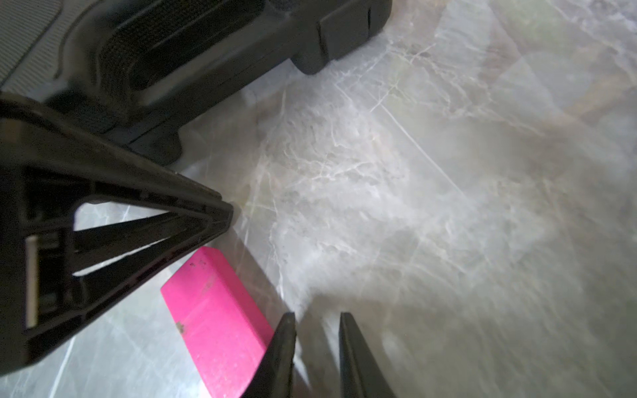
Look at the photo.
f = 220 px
**Question:** how far away is the spot at pixel [166, 220] from the camera in this shot
**Answer:** about 113 mm

**Question:** Looking at this photo, what's the depth of the spot at pixel [338, 13]?
**Answer:** about 120 mm

**Question:** Estimate, in the real 3D scene, the distance from the spot at pixel [533, 125] to the spot at pixel [338, 13].
**Answer:** about 113 mm

**Question:** Find the depth of the spot at pixel [443, 330].
**Answer:** about 91 mm

